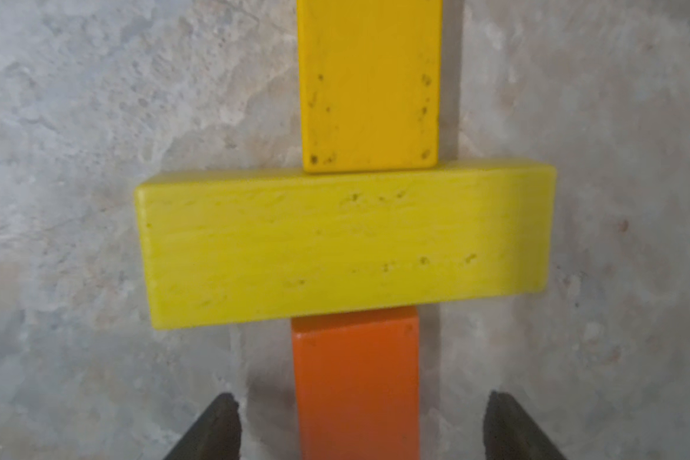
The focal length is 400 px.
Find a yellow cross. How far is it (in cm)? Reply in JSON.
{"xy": [344, 237], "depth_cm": 8.5}
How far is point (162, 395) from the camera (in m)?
0.101
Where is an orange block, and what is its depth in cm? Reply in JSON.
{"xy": [357, 397], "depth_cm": 9.3}
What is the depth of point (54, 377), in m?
0.095
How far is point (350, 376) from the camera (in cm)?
9.1
